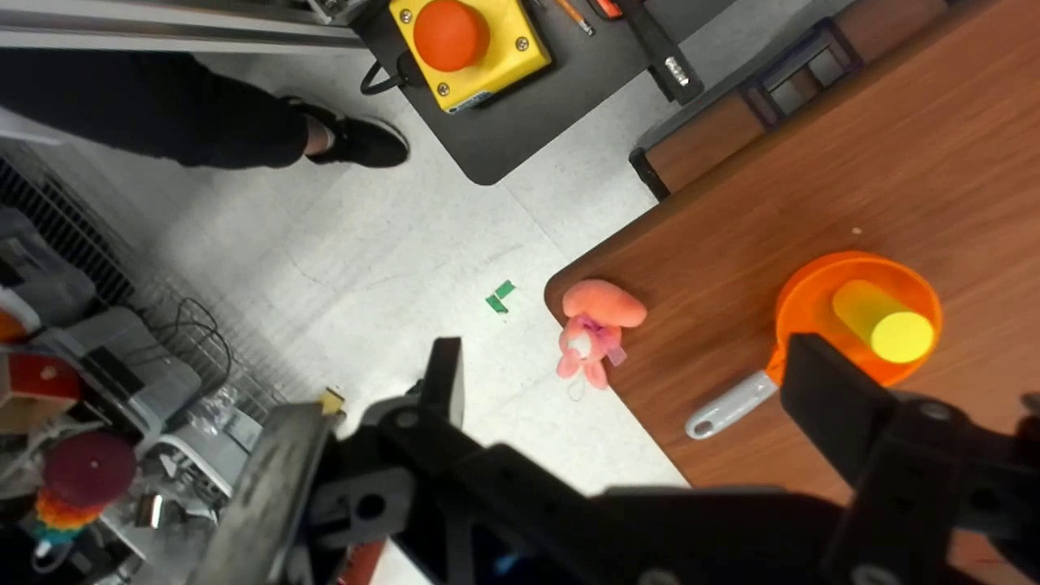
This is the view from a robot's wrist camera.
Q: The yellow cylinder near [894, 330] width? Give it in cm.
A: About 2.9 cm.
Q: What's the real length of the yellow cylinder near [894, 330], longest dimension? Give it in cm.
A: About 6.1 cm.
Q: Tell me how far into the scene the yellow cylinder near [894, 330] sits, measured from the camera. Give it in cm.
A: About 32.5 cm.
